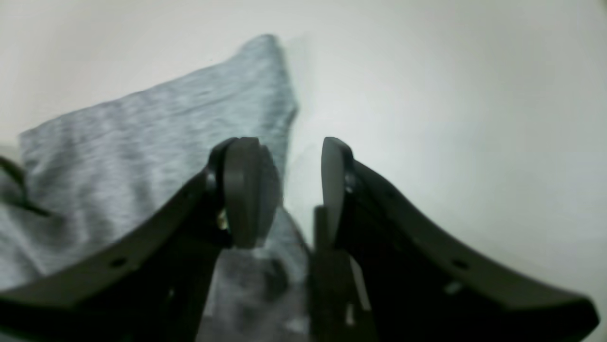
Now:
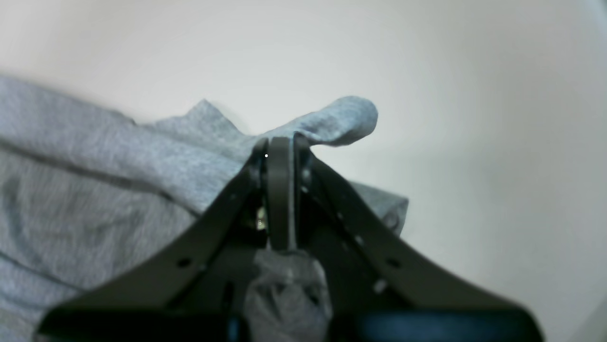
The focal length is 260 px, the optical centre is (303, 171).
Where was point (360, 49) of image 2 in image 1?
[297, 34]
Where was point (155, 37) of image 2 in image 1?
[6, 129]
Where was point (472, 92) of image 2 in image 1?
[561, 44]
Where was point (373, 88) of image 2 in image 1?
[336, 105]
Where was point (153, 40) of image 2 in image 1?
[5, 133]
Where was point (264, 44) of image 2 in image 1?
[140, 87]
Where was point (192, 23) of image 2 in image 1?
[43, 88]
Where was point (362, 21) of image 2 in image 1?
out of view
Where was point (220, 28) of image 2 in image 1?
[77, 83]
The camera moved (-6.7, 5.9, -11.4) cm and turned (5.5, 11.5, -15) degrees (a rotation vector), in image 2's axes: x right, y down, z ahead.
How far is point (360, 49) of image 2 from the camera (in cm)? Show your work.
In image 1: (297, 34)
Lens distortion: small
Corrected for the turn = (297, 34) rotated by (-5.5, -11.5, 15) degrees = (278, 59)
Shift in x = 278 - 360 = -82 px
Pixels from centre = 278 - 303 = -25 px
Depth = (focal length × move right - pixels from centre × move ahead) / shift = (260 × (-6.7) - (-25) × (-11.4)) / (-82) = (-1742 - 285) / (-82) = -2027 / (-82) = 24.7 cm
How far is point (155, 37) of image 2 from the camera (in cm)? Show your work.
In image 1: (6, 129)
Lens distortion: too large to triangulate
Estimated depth ≈ 23.8 cm
